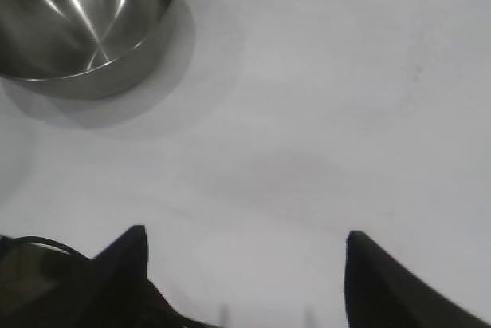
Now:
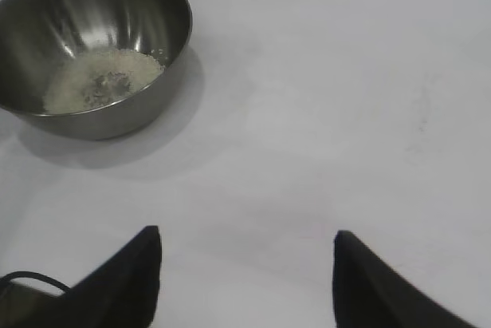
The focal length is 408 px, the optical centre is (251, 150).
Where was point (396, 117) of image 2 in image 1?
[393, 64]
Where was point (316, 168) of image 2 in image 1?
[313, 120]
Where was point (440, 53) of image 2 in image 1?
out of view
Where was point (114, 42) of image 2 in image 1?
out of view
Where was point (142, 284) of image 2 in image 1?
on the gripper
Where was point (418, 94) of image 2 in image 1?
[415, 38]
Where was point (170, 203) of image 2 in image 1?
[170, 160]
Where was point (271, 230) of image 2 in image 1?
[270, 183]
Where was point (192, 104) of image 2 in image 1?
[185, 58]
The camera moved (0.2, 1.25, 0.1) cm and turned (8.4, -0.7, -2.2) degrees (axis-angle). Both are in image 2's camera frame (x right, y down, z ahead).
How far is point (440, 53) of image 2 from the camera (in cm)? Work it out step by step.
Same point in image 1: out of view, so can't triangulate
Depth by eye ~ 41.7 cm
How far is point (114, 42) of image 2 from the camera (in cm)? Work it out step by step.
Same point in image 1: out of view, so can't triangulate
Depth by eye ~ 42.6 cm
